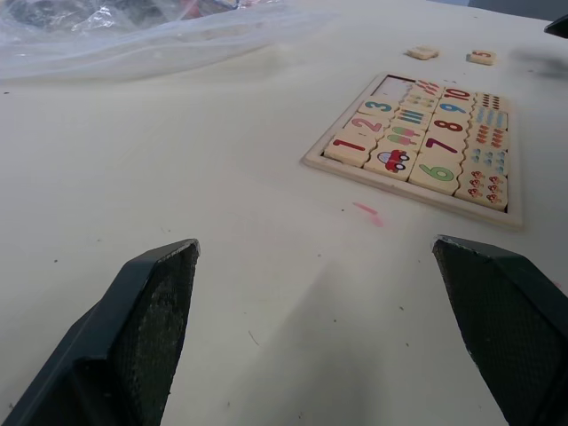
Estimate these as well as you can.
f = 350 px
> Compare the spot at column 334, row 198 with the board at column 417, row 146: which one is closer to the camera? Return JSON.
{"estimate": "spot at column 334, row 198"}
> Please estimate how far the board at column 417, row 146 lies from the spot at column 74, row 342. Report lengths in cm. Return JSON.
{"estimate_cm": 23.7}
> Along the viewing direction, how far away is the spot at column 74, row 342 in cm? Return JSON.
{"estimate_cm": 5.6}
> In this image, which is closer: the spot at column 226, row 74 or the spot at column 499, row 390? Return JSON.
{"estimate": "spot at column 499, row 390"}
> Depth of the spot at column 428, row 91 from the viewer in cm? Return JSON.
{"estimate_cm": 32.4}
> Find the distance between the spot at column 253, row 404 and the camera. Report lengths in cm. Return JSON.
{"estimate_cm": 11.6}
